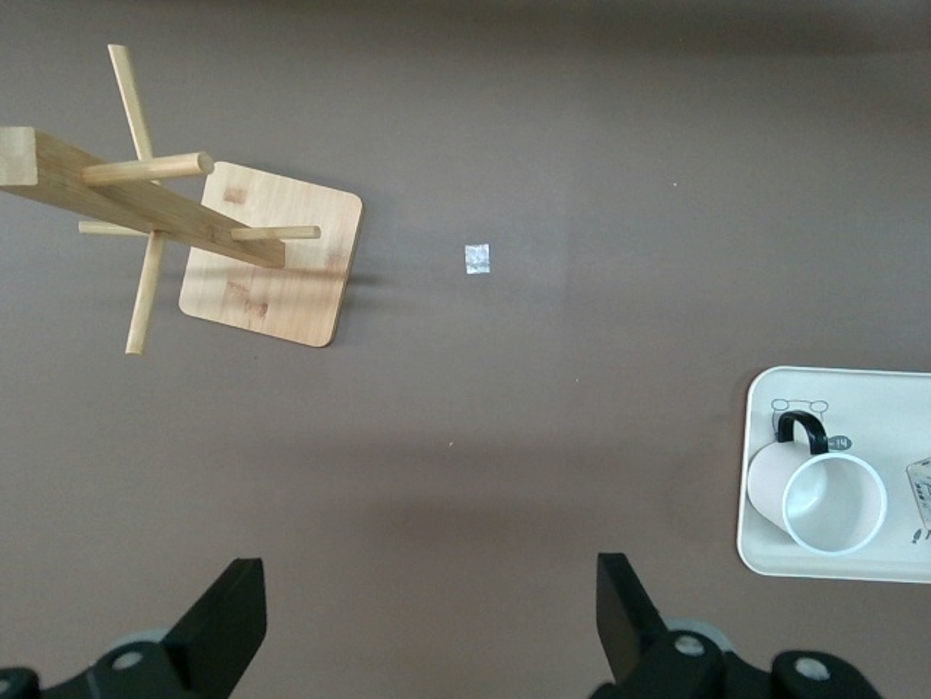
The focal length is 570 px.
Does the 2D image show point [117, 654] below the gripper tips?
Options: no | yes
yes
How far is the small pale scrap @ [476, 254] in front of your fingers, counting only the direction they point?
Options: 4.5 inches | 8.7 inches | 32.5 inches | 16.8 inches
16.8 inches
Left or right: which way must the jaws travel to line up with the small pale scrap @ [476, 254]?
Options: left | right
right
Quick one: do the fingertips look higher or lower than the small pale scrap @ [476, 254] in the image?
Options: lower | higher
lower
